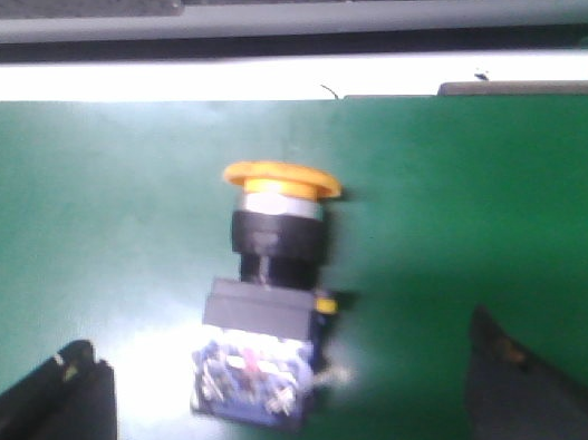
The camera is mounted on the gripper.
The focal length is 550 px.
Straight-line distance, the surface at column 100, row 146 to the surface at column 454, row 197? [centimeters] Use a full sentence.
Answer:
In the real scene, the surface at column 100, row 146 and the surface at column 454, row 197 are separated by 13.2 centimeters, point to point.
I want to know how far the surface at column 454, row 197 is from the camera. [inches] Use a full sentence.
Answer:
The surface at column 454, row 197 appears at a camera distance of 7.5 inches.
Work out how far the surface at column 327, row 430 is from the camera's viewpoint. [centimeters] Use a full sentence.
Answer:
The z-distance from the camera to the surface at column 327, row 430 is 18.0 centimeters.
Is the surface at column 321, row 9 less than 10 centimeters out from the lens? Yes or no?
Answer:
no
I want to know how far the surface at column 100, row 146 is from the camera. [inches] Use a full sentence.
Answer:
The range from the camera to the surface at column 100, row 146 is 8.2 inches.
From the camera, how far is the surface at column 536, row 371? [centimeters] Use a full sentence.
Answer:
The camera is separated from the surface at column 536, row 371 by 9.3 centimeters.
